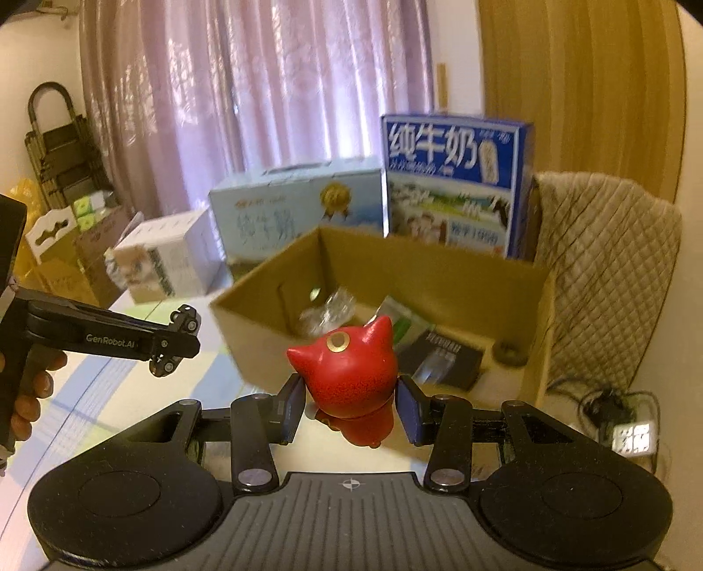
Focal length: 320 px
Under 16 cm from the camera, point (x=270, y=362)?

No

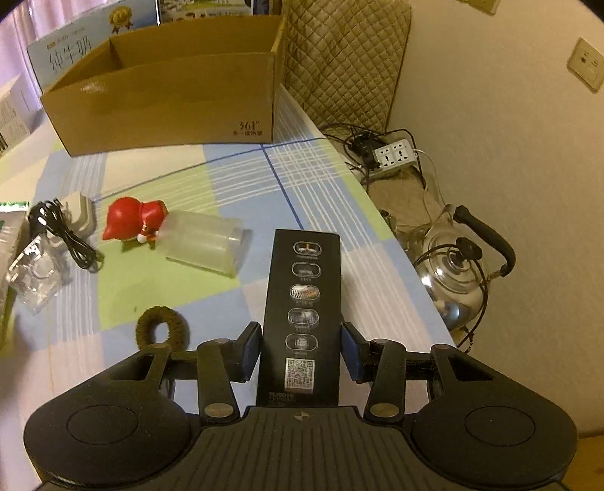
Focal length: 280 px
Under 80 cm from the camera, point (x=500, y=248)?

Yes

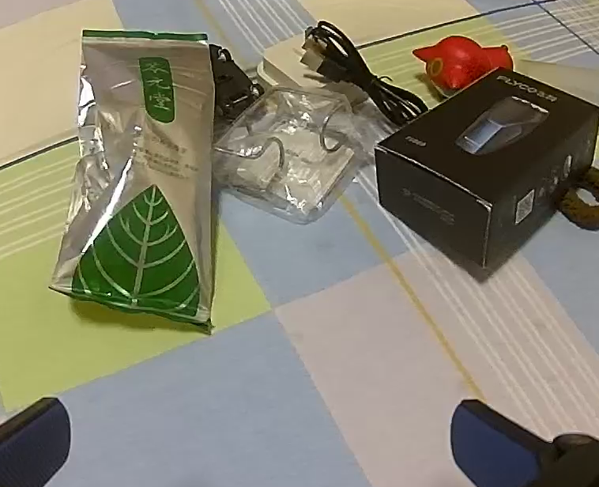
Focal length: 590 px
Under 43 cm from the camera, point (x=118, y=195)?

Yes

